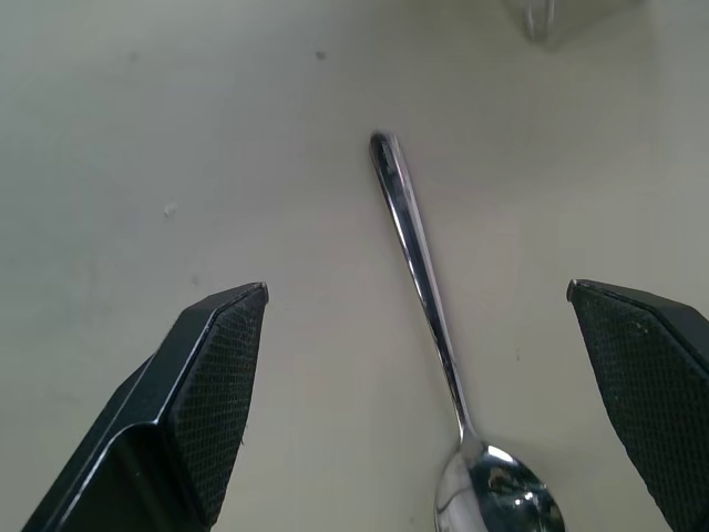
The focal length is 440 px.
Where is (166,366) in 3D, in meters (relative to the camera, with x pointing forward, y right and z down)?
(0.065, -0.027, 0.015)

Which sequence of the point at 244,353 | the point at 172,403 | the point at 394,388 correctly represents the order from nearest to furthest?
the point at 172,403
the point at 244,353
the point at 394,388

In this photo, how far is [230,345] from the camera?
0.079 m

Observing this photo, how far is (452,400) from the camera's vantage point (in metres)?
0.156

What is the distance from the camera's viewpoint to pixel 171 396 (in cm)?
6.0

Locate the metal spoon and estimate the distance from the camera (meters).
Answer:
(427,299), 0.163 meters

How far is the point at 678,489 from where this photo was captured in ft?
0.222

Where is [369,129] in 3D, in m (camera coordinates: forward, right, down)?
(0.180, 0.008, -0.056)

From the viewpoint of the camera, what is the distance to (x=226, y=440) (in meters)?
0.075

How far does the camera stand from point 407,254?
0.549 feet

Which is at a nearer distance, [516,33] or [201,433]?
[201,433]

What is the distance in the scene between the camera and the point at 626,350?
0.081 meters

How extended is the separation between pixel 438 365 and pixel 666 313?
0.300 feet

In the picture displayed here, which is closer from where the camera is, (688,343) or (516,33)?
(688,343)

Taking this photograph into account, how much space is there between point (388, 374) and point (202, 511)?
98mm

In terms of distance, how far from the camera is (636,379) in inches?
3.06

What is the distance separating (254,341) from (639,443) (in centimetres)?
7.6
